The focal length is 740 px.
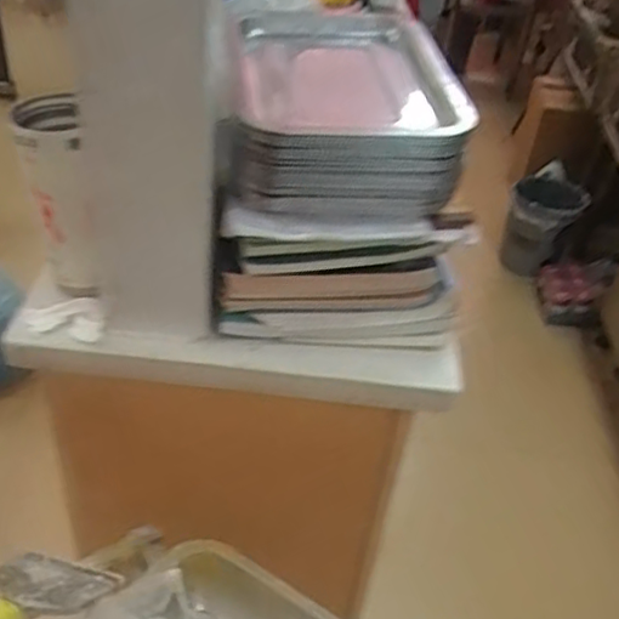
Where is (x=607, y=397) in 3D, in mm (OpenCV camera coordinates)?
(808, 243, 2065)

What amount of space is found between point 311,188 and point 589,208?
2.110 m

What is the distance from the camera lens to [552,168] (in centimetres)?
268.4

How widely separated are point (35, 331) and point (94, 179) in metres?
0.145

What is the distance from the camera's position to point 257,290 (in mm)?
651

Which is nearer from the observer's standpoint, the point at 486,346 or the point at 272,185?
the point at 272,185

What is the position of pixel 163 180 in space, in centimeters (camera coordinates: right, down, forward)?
(-12.4, -10.9, 62.9)

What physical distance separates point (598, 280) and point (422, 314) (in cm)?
179.4

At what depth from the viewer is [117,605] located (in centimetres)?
53.9

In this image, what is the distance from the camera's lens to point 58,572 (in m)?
0.495

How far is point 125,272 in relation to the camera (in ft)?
2.173

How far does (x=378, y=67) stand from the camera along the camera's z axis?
0.700 metres

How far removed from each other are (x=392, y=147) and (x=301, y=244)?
10.4 cm

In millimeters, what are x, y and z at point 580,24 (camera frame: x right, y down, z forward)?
(922, -968, 2682)

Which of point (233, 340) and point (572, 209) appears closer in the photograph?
point (233, 340)

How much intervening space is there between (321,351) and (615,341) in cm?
166.0

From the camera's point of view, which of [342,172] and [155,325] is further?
[155,325]

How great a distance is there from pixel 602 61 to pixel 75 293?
223.2 centimetres

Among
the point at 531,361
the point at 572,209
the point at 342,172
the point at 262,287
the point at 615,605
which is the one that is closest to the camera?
the point at 342,172

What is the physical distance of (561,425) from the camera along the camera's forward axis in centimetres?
196.6

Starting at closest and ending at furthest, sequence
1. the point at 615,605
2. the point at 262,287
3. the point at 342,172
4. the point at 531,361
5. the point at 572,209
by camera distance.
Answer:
the point at 342,172, the point at 262,287, the point at 615,605, the point at 531,361, the point at 572,209

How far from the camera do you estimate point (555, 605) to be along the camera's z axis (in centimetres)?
170.0

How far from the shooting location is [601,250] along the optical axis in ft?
8.734
